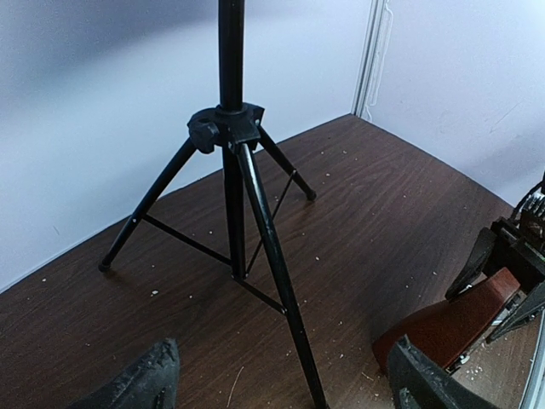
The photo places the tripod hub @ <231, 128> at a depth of eight inches.
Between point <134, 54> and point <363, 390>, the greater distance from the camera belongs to point <134, 54>.
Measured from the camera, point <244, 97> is twenty-one inches away.
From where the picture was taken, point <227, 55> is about seven inches away.
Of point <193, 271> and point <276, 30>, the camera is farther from point <276, 30>.
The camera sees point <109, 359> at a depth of twelve inches.
